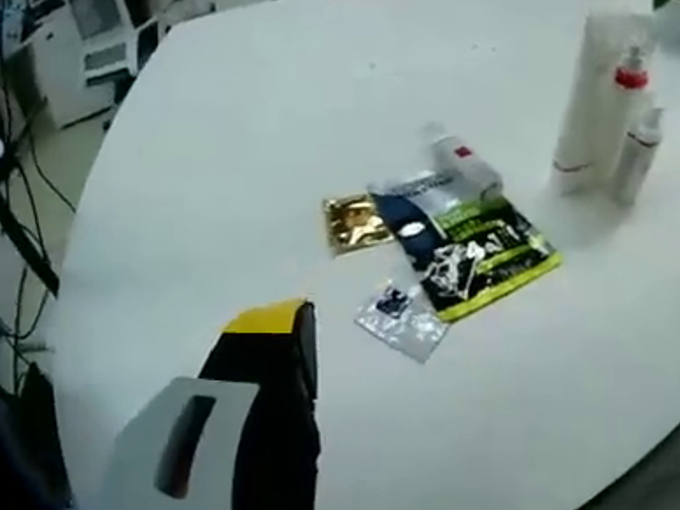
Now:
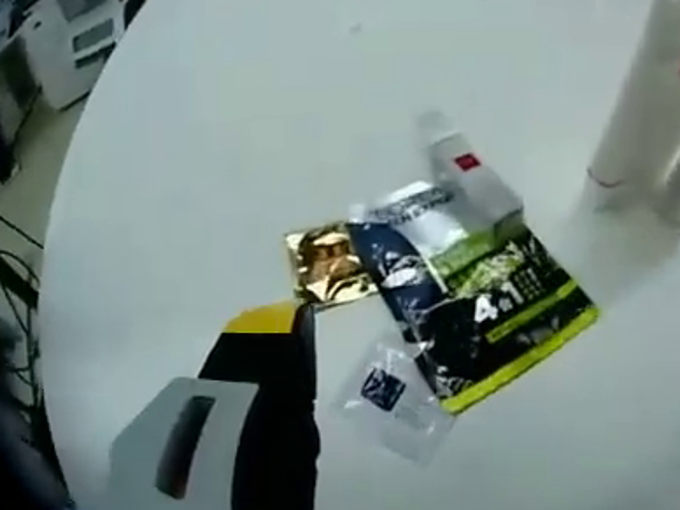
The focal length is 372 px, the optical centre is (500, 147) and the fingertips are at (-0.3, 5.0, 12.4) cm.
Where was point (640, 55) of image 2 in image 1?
[581, 68]
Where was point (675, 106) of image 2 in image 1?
[613, 109]
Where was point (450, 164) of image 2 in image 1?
[450, 154]
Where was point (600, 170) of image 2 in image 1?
[559, 159]
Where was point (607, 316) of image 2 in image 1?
[569, 260]
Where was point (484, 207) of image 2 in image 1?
[475, 183]
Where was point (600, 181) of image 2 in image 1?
[560, 167]
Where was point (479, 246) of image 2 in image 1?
[470, 210]
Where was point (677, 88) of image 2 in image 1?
[613, 95]
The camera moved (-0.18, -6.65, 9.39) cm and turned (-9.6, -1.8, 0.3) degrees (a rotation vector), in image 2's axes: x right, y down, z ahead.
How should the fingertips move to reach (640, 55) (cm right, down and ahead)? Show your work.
Match in image 1: (581, 68)
Lens distortion: small
Corrected for the turn = (581, 68) rotated by (9.6, 1.8, -0.3) degrees = (597, -2)
Disparity in y = -2 − 55 = -57 px
Pixels from centre = -2 − 147 = -149 px
Depth = (focal length × move down − pixels from centre × move ahead) / disparity = (372 × (-6.65) − (-149) × 9.39) / (-57) = (-2473.8 − (-1399.11)) / (-57) = -1074.69 / (-57) = 18.9 cm
Right of the camera ≈ 7.6 cm
Down from the camera ≈ -5.0 cm
Offset = (right, down, depth) − fingertips = (7.6, -5.0, 18.9) − (-0.3, 5.0, 12.4) = (7.9, -10.0, 6.5) cm
Between the fingers? no
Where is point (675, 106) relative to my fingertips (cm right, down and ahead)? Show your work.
Match in image 1: (613, 109)
Lens distortion: noticeable, but triangulation still works here
Corrected for the turn = (613, 109) rotated by (9.6, 1.8, -0.3) degrees = (629, 43)
Disparity in y = 43 − 106 = -63 px
Pixels from centre = 43 − 147 = -104 px
Depth = (focal length × move down − pixels from centre × move ahead) / disparity = (372 × (-6.65) − (-104) × 9.39) / (-63) = (-2473.8 − (-976.56)) / (-63) = -1497.24 / (-63) = 23.8 cm
Right of the camera ≈ 12.2 cm
Down from the camera ≈ -2.9 cm
Offset = (right, down, depth) − fingertips = (12.2, -2.9, 23.8) − (-0.3, 5.0, 12.4) = (12.5, -7.9, 11.4) cm
Between the fingers? no
